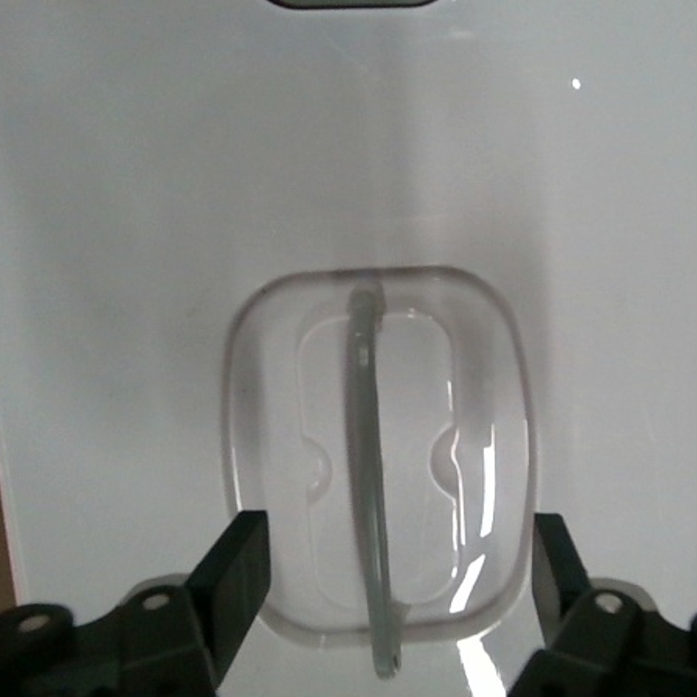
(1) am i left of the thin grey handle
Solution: no
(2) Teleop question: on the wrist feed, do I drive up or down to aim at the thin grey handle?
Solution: up
